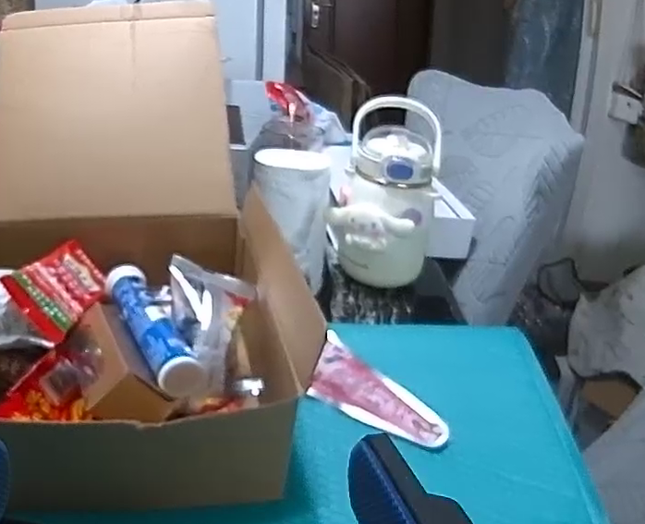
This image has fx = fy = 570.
[request] Distance of the cardboard box at (100, 469) from the lens?
A. 186 mm
B. 272 mm
[reply] B
[request] Distance of the surface at (295, 513) from the lens?
A. 323 mm
B. 689 mm
[reply] A
[request] Distance of the surface at (254, 298) from the lens?
A. 1014 mm
B. 652 mm
C. 270 mm
D. 419 mm
[reply] D
[request] Distance of the surface at (299, 117) from the lens?
A. 822 mm
B. 2720 mm
C. 4946 mm
D. 1495 mm
[reply] A
[request] Distance of the surface at (369, 200) from the lens?
A. 561 mm
B. 814 mm
[reply] A
[request] Distance of the surface at (39, 126) from the lens?
A. 455 mm
B. 163 mm
C. 272 mm
D. 761 mm
[reply] A
[request] Find the distance between the surface at (195, 43) and the camera.
A. 301 mm
B. 526 mm
C. 173 mm
D. 99 mm
[reply] B
[request] How far off is the surface at (524, 494) from whoever took this picture?
A. 82 mm
B. 169 mm
C. 349 mm
[reply] C
